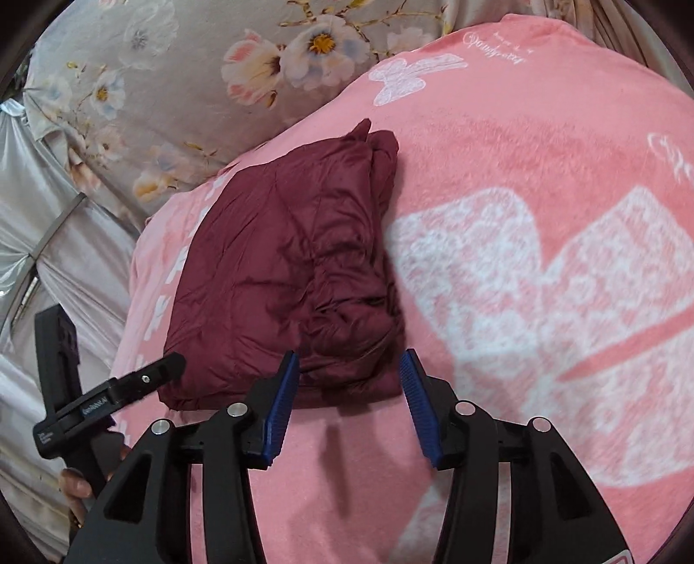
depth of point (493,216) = 16 centimeters
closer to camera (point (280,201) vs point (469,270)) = point (469,270)
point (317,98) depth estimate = 58 centimeters
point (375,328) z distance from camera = 13 centimeters
